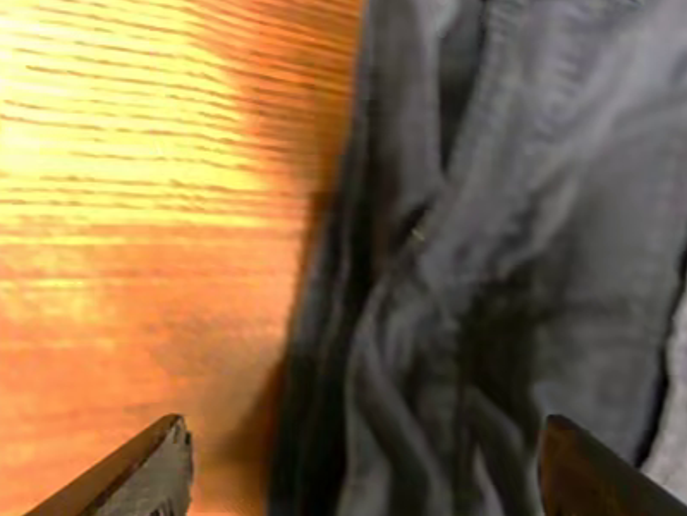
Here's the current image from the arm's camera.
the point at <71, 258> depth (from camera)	13.3 cm
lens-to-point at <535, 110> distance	15.9 cm
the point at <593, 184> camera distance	17.3 cm
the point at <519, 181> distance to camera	16.6 cm
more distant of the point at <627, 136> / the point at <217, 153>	The point at <627, 136>
